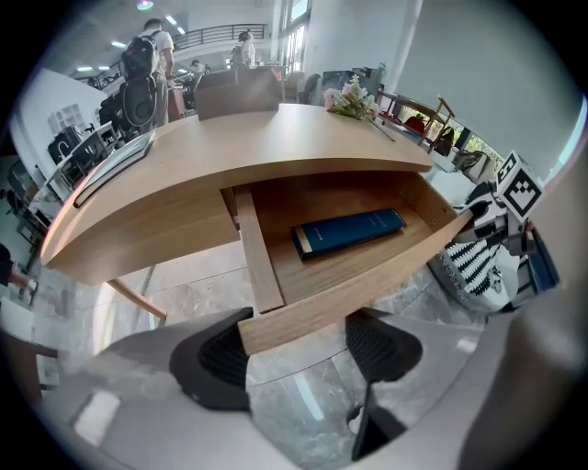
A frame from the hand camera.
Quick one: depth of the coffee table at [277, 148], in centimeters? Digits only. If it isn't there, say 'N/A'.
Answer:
11.4
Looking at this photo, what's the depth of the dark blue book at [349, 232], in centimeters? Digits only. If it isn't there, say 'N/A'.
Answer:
15.6
